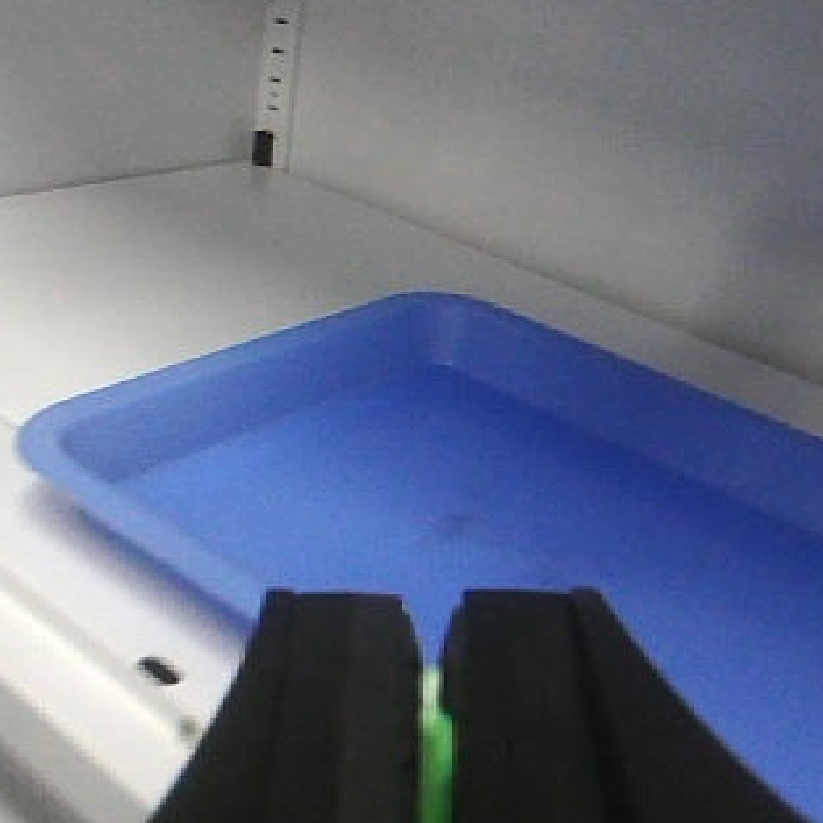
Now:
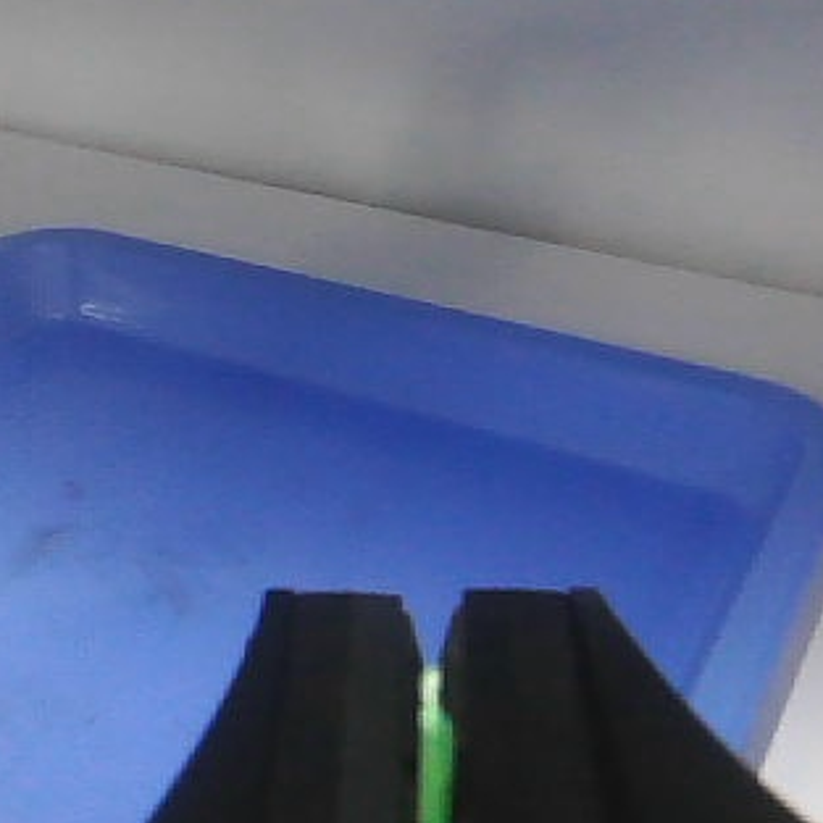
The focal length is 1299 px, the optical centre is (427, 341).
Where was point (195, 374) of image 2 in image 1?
[557, 431]
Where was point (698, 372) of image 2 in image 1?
out of view
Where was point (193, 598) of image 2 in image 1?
hidden
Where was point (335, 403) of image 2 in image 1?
[671, 478]
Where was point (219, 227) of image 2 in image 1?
[558, 322]
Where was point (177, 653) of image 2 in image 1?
hidden
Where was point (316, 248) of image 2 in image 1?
[640, 356]
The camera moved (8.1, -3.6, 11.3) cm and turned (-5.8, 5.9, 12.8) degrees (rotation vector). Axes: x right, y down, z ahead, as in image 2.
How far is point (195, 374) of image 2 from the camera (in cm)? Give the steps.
In image 1: (557, 431)
Lens distortion: small
With the camera's turn undone = (557, 431) rotated by (5.8, -5.9, -12.8) degrees = (426, 284)
Shift in x = 426 − 195 = 231 px
Pixels from centre = 426 − 427 = -1 px
Depth = (focal length × move right − pixels from centre × move ahead) / shift = (1299 × 8.1 − (-1) × 11.3) / 231 = (10521.9 − (-11.3)) / 231 = 10533.2 / 231 = 45.6 cm
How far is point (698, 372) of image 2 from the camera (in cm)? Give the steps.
In image 1: out of view, so can't triangulate
Estimated depth ≈ 39.9 cm
